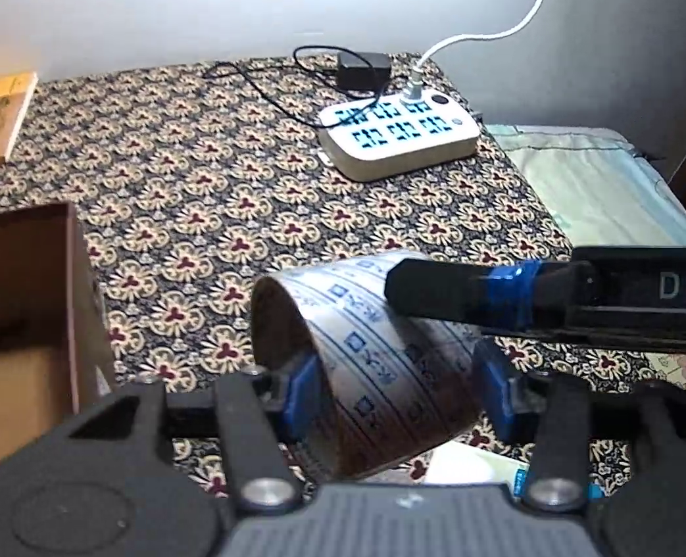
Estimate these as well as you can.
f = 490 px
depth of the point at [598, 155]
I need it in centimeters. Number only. 79.9
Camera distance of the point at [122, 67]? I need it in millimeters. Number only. 565
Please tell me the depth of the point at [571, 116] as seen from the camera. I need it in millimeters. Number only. 883
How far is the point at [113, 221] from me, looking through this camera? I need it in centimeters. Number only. 40.9
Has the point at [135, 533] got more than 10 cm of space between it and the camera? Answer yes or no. No
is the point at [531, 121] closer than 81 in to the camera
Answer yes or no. Yes
